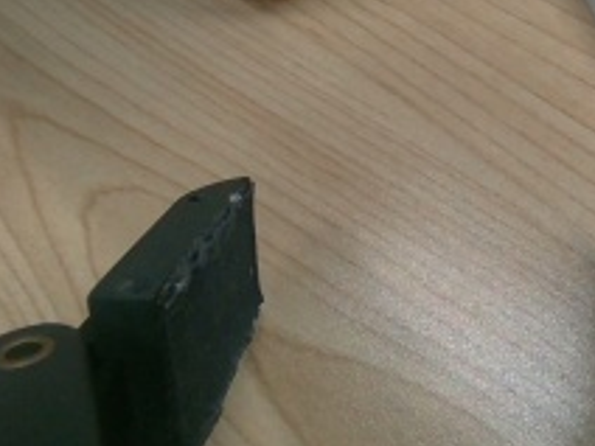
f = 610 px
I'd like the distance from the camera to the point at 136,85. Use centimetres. about 13.8 cm
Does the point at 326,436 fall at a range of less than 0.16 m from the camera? yes
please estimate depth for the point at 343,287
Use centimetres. about 11.0 cm
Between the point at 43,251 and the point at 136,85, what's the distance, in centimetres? about 4.0 cm
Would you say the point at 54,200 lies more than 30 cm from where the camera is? no
